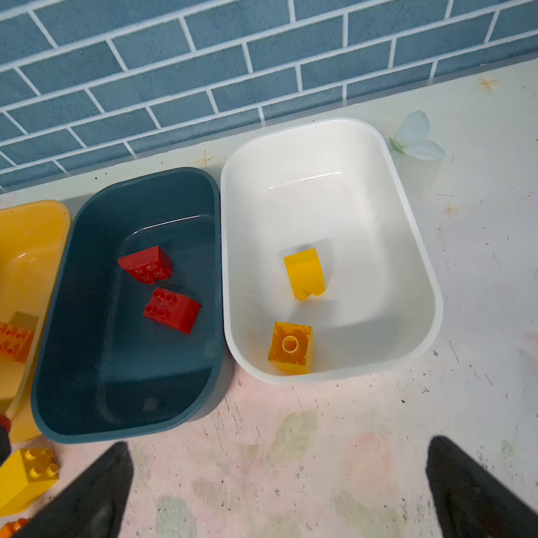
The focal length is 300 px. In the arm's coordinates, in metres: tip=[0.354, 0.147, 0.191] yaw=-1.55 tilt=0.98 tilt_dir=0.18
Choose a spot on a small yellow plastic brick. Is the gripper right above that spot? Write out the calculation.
Small yellow plastic brick: pixel (290, 337)
Spot straight below the gripper: (321, 454)
Offset right in the image ≈ -0.015 m
Offset up in the image ≈ 0.080 m
Image right, in the arm's axes = (cos(yaw), sin(yaw)) = (cos(-1.55), sin(-1.55)) = (0.021, -1.000)
Image up, in the arm's axes = (-sin(yaw), cos(yaw)) = (1.000, 0.021)
Move = offset right · image right + offset up · image up = -0.015 · (0.021, -1.000) + 0.080 · (1.000, 0.021) = (0.080, 0.017) m
Target = tip + move = (0.354, 0.147) + (0.080, 0.017) = (0.434, 0.164) m
Distance to move = √(0.080² + 0.017²) = 0.082 m
Lined up (within 0.02 m)? 0.082 ≥ 0.02, so no
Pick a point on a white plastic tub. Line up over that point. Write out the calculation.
White plastic tub: pixel (311, 189)
Spot straight below the gripper: (321, 454)
Offset right in the image ≈ 0.010 m, after correcting for the viewing angle (in raw pixels, the point is left of the landing spot)
Offset up in the image ≈ 0.261 m
Image right, in the arm's axes = (cos(yaw), sin(yaw)) = (cos(-1.55), sin(-1.55)) = (0.021, -1.000)
Image up, in the arm's axes = (-sin(yaw), cos(yaw)) = (1.000, 0.021)
Move = offset right · image right + offset up · image up = 0.010 · (0.021, -1.000) + 0.261 · (1.000, 0.021) = (0.261, -0.005) m
Target = tip + move = (0.354, 0.147) + (0.261, -0.005) = (0.615, 0.142) m
Distance to move = √(0.261² + (-0.005)²) = 0.261 m
Lined up to begin with (within 0.02 m)? 0.261 ≥ 0.02, so no
